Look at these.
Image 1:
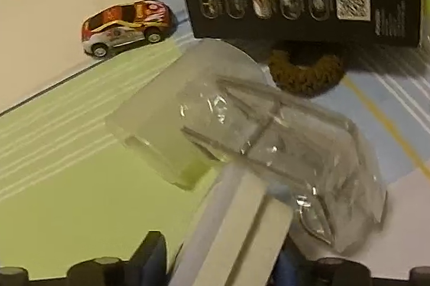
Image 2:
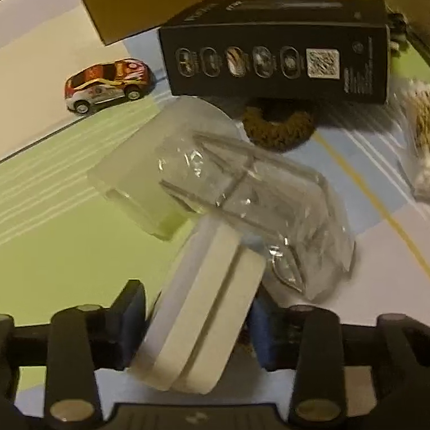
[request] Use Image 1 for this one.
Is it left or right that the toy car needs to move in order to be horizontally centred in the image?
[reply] Right.
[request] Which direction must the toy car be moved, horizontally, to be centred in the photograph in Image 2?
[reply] Right.
